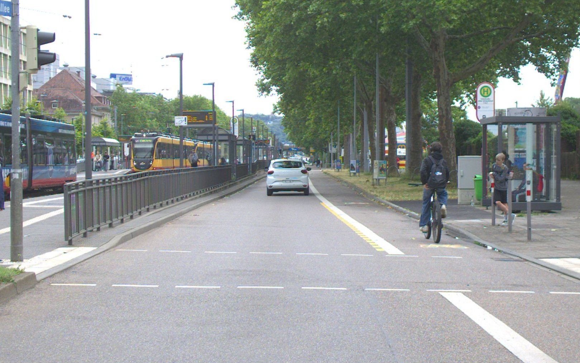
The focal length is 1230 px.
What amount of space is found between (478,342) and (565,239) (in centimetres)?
1363

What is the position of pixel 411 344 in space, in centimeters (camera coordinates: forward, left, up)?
(993, -98, -130)

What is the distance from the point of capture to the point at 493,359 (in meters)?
9.29

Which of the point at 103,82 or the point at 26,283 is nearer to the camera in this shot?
the point at 26,283

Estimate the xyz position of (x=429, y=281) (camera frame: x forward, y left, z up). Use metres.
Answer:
(14.97, -1.69, -1.20)

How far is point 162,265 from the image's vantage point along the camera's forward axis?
16457 millimetres

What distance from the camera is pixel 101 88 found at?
22089 millimetres

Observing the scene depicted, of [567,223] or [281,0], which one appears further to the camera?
[281,0]

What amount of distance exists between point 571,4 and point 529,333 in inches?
1469

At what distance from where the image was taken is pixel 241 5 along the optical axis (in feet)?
181

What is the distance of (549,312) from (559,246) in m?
9.63

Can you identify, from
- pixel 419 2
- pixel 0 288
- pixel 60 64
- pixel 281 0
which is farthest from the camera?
pixel 281 0

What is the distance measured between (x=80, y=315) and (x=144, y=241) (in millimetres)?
9419

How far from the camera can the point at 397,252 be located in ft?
64.4

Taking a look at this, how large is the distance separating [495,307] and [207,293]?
3.07 m

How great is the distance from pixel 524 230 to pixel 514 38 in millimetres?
30667

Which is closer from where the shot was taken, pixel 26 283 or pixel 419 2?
pixel 26 283

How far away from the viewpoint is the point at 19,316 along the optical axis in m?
11.3

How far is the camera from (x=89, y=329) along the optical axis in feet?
34.3

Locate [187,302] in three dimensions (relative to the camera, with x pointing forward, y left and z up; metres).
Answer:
(12.57, 1.05, -1.23)

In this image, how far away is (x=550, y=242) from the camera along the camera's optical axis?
22427mm

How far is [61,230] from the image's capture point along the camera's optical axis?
75.6ft

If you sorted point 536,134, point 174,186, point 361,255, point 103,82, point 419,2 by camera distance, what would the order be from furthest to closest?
point 419,2
point 536,134
point 174,186
point 103,82
point 361,255
